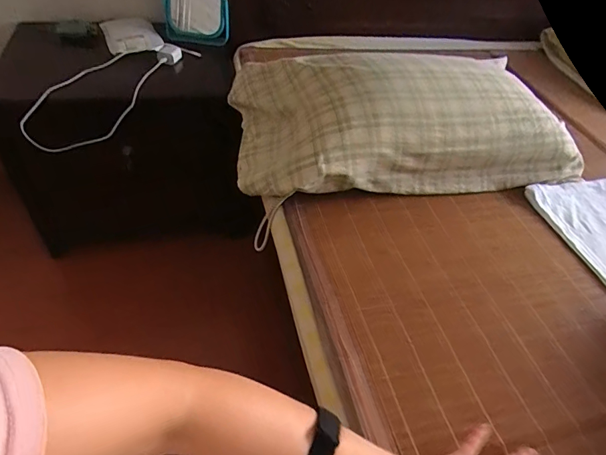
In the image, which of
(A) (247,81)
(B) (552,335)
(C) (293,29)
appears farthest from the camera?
(C) (293,29)

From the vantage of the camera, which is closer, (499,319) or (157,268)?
(499,319)

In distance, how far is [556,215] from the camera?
72.8 cm

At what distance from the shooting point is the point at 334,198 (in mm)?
689

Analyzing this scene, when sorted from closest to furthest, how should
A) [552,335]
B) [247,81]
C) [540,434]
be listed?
[540,434], [552,335], [247,81]

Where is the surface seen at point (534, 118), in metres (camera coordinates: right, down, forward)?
(0.428, -0.202, 0.757)

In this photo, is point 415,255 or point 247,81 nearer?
point 415,255

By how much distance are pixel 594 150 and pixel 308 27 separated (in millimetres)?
795

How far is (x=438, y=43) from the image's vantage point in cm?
123.4

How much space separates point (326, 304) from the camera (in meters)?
0.554

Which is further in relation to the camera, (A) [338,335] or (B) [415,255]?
(B) [415,255]

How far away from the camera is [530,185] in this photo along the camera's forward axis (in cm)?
76.9

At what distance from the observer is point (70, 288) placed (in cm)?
136.1

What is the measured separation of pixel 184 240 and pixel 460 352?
93.2 cm

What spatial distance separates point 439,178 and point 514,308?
26.3 cm

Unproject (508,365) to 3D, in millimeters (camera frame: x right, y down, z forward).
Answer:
(262, 175, 522)

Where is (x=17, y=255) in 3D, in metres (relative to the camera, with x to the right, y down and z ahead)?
(-0.917, 0.091, 1.318)

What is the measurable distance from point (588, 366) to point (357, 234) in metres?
0.349

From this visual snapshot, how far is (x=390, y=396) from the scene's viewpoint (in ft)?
1.564

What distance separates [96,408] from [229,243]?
40.35 inches

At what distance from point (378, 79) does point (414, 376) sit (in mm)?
485

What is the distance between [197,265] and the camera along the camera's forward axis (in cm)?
131.1

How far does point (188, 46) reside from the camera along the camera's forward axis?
39.48 inches
